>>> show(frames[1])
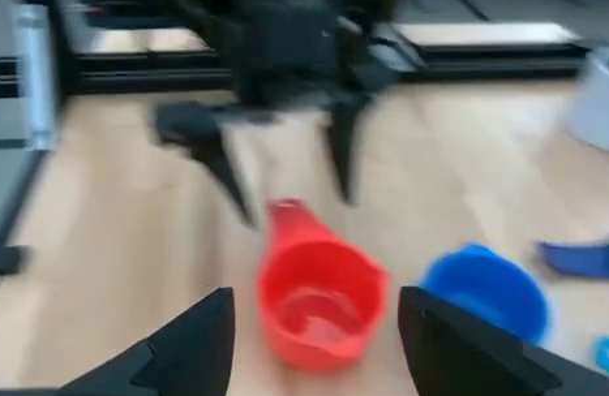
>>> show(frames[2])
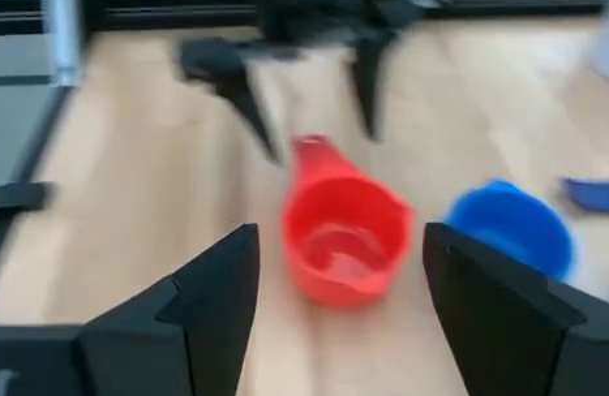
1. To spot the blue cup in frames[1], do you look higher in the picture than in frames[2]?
No.
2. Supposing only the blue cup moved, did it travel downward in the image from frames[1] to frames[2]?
No.
